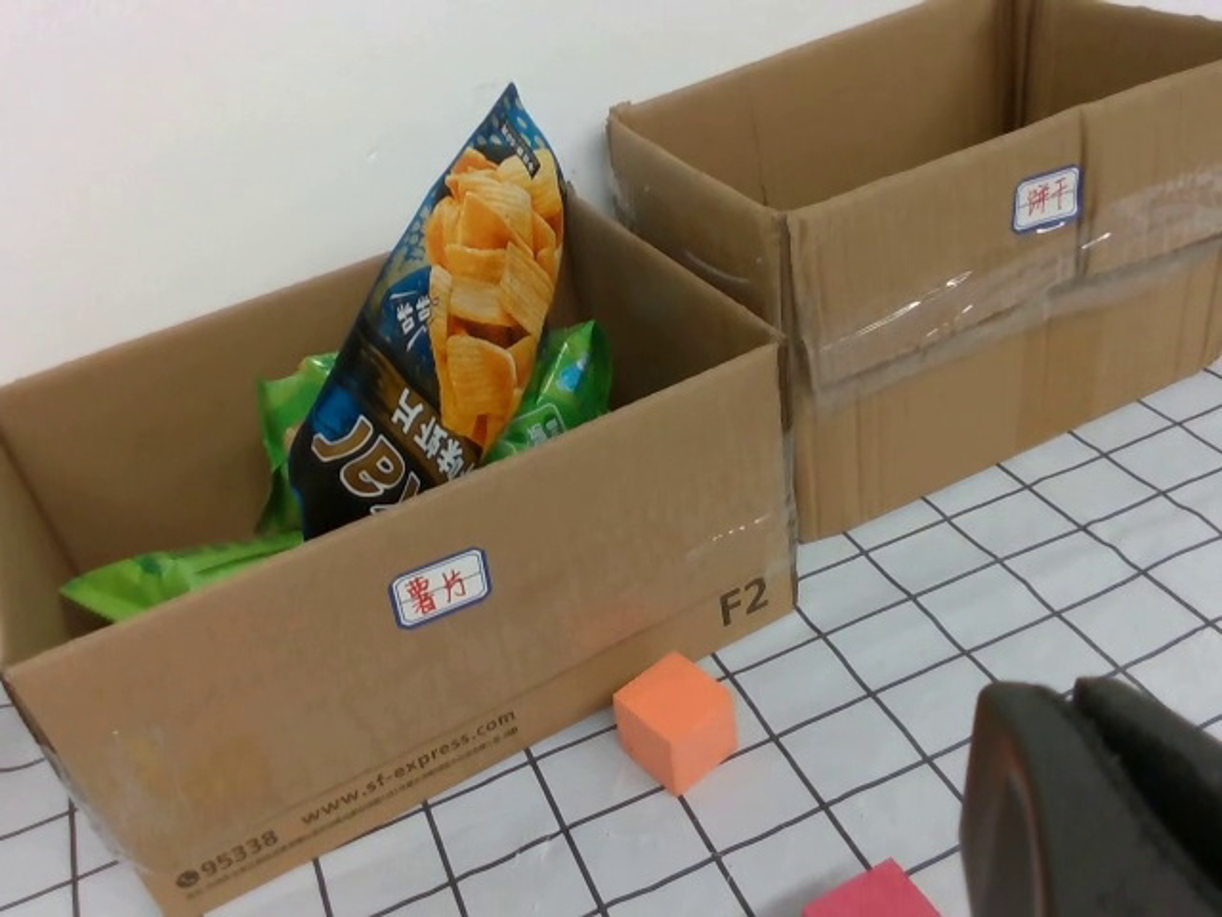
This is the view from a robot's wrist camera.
[request] Sweeping sideways from the photo's centre, which direction gets you to the pink block @ (888,887) before you hit the edge, left or right?
1. left
2. right
[reply] 2
[request] If you widened the canvas to add room next to the orange cube @ (673,711) on the side away from the pink block @ (888,887), which edge would you extend, right or left?
1. left
2. right
[reply] 1
